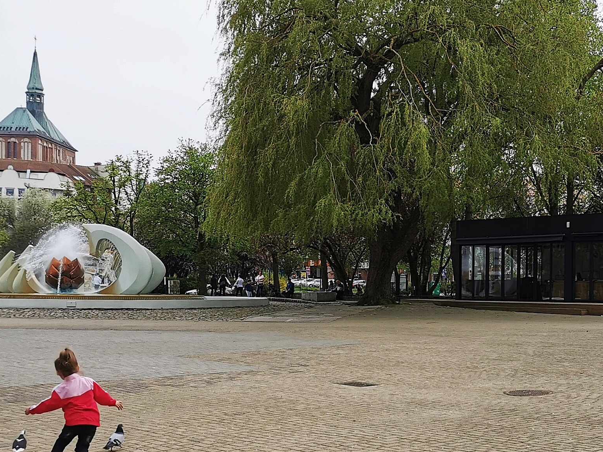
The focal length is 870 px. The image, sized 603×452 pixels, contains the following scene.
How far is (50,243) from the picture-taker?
34976mm

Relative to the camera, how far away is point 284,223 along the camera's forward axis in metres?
28.1

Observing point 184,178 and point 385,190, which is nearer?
point 385,190

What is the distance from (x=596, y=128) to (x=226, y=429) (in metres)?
26.0

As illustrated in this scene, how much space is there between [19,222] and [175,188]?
34.7 meters

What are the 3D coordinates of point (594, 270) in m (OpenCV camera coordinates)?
(11.51, 1.75, 33.78)

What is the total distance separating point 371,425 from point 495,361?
22.4 ft

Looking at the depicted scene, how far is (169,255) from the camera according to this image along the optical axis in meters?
52.5

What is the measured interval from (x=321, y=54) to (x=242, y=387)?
57.7 ft

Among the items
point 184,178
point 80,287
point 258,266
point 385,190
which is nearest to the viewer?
point 385,190

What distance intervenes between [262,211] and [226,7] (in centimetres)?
690

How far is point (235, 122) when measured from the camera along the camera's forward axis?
28.5 metres

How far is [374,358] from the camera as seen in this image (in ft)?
52.6

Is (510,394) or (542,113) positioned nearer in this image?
(510,394)

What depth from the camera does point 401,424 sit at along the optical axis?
30.0 ft

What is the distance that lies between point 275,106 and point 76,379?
823 inches

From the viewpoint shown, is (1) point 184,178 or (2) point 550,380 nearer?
(2) point 550,380

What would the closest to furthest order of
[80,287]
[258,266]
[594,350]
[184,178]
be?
1. [594,350]
2. [80,287]
3. [184,178]
4. [258,266]

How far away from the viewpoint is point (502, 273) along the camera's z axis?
3712cm

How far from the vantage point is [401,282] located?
69.5 metres

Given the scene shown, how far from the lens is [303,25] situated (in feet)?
89.0

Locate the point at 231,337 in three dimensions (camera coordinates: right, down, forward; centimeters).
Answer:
(-168, 269, 2118)

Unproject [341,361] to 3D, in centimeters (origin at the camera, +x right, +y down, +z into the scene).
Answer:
(72, 240, 1550)
